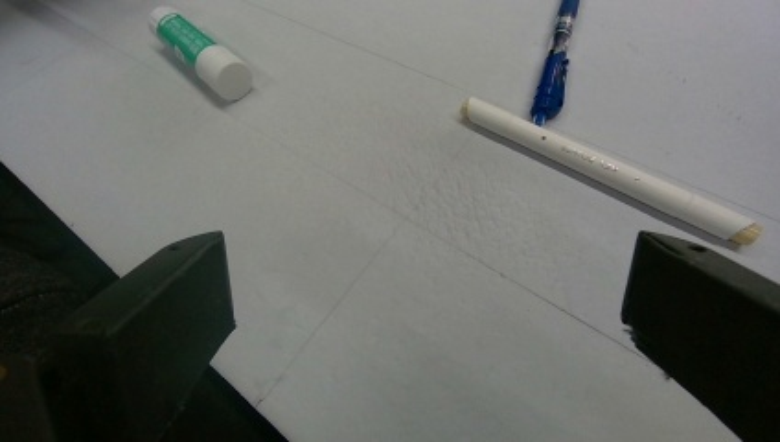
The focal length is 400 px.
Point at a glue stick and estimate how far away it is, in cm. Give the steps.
Pixel: (223, 70)
Edge pixels: (190, 65), (211, 39)
Span in pixels = sqrt((211 - 190)**2 + (65 - 39)**2) = 33 px
Physical span ~ 2.1 cm
Depth = focal length * physical span / span in pixels = 400 * 2.1 / 33 = 25.5 cm
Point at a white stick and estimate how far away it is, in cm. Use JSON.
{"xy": [683, 205], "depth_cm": 18.7}
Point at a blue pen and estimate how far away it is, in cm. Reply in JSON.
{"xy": [549, 100], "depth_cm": 22.3}
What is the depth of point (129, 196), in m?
0.230
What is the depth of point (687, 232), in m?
0.187
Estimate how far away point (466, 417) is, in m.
0.159
